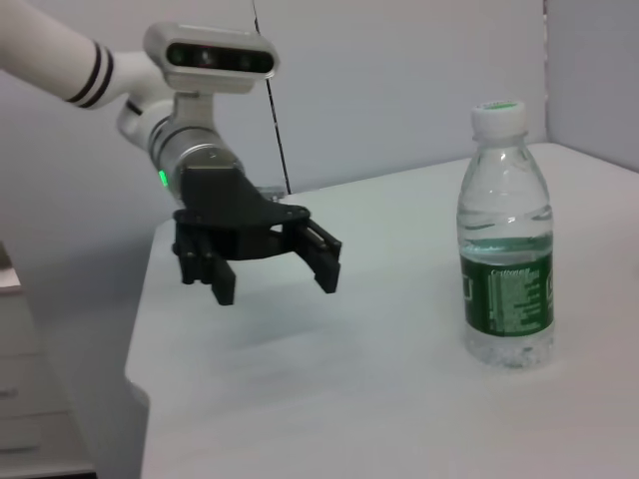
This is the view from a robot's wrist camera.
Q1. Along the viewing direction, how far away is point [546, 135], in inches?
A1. 36.5 in

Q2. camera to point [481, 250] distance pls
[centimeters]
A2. 38.7 cm

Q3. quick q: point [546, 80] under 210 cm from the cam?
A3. yes

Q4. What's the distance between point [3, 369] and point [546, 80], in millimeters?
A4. 1093 mm

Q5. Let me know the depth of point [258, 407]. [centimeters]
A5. 42.2 cm

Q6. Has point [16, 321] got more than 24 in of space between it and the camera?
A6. yes

